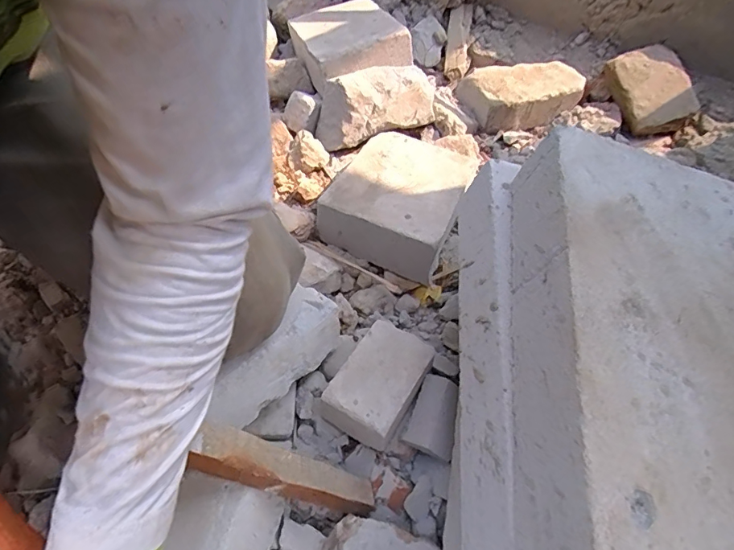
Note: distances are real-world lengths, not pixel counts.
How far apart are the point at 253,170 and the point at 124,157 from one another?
0.211 ft

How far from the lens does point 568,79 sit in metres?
0.83

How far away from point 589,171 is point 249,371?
335 mm

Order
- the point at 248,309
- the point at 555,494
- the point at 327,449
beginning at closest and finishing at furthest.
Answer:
the point at 555,494 → the point at 248,309 → the point at 327,449

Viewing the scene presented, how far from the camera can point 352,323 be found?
1.848 ft

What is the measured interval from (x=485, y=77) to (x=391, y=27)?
0.651 ft

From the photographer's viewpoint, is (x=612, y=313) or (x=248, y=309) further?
(x=248, y=309)

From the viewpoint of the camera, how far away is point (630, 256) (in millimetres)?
315

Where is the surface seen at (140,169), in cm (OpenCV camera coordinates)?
(-11.6, -5.4, 23.0)

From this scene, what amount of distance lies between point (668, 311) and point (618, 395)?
0.08 meters

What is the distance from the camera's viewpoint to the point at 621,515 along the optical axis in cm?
22.1

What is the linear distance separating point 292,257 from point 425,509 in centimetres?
28.0

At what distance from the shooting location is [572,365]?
26.5 cm

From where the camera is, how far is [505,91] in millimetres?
813

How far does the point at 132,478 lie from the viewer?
255 mm

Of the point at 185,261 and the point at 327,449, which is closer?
the point at 185,261

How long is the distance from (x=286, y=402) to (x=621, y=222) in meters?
0.37

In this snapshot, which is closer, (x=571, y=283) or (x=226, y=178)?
(x=226, y=178)

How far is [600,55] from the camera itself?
92.3cm

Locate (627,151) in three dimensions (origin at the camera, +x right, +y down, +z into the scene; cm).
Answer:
(22.3, -10.6, 38.6)

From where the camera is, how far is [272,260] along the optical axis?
0.37 m

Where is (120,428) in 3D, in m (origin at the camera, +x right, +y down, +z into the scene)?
(-0.139, 0.087, 0.253)

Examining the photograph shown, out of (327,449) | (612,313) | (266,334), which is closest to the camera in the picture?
(612,313)
